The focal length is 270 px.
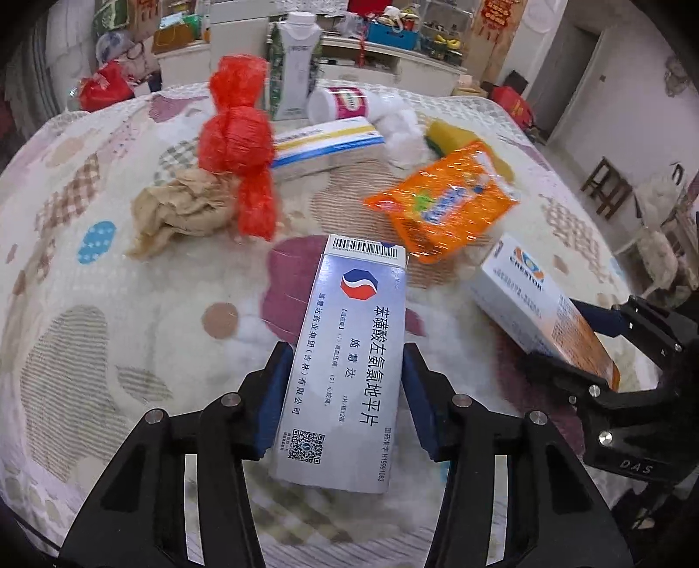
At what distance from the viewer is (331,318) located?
11.6cm

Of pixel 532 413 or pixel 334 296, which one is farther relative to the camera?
pixel 334 296

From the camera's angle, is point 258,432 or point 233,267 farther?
point 233,267

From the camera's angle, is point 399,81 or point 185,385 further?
point 399,81

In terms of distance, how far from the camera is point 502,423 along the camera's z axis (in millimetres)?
66

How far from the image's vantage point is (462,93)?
1301 mm

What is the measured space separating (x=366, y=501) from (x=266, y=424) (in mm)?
66

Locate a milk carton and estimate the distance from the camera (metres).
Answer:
[295,65], 0.201 metres

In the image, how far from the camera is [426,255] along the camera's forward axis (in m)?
0.16

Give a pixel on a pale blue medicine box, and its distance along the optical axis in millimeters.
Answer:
(349, 362), 106 millimeters

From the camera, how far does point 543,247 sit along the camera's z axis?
20.9 centimetres

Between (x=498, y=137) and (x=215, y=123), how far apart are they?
45.0 centimetres

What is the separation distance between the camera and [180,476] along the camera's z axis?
0.05m

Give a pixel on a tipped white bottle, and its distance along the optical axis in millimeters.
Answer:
[345,102], 219 millimeters

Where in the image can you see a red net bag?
[238,144]

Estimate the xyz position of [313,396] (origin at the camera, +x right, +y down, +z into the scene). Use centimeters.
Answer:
(-1.2, 4.3, 9.7)

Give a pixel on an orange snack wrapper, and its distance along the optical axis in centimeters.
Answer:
(441, 201), 18.4 centimeters

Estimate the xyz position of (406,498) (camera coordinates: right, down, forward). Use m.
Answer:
(0.028, 0.099, 0.094)

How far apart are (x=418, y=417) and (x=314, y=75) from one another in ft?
1.02

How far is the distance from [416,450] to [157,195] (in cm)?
18.8

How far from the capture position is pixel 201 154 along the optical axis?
0.12 metres

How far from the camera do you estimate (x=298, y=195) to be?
0.18 m

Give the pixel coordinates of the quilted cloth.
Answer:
(109, 349)
